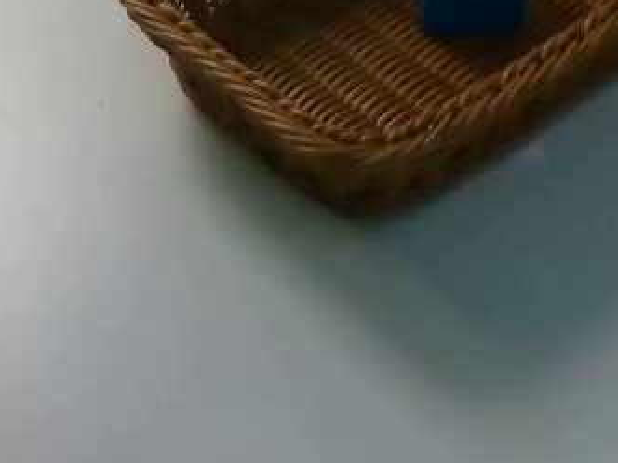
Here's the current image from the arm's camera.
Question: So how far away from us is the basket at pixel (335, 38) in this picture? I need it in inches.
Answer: ~23.1 inches

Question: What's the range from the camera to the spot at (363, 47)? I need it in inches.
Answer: ~22.9 inches

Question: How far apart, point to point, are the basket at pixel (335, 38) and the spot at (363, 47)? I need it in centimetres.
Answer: ~1.6 centimetres

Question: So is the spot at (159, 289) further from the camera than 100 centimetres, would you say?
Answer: Nope

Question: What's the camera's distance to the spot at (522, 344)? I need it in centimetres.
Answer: ~47.3 centimetres

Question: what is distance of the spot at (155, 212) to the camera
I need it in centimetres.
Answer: ~52.0 centimetres

